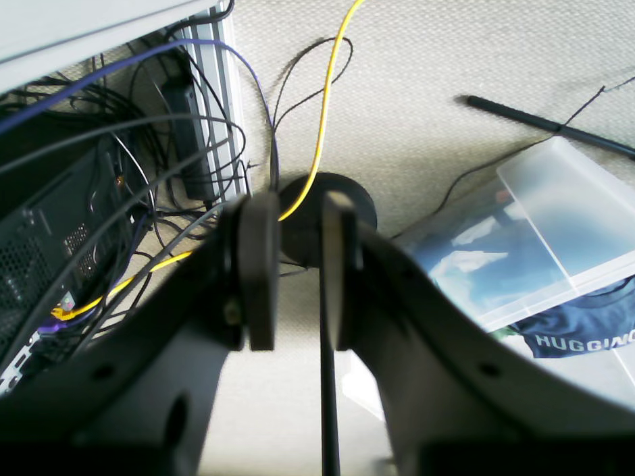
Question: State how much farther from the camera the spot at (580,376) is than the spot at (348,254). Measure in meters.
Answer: ~0.640 m.

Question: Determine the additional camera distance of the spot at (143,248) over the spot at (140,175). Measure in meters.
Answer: ~0.128 m.

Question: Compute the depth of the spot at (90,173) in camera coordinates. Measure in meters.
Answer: ~0.547 m.

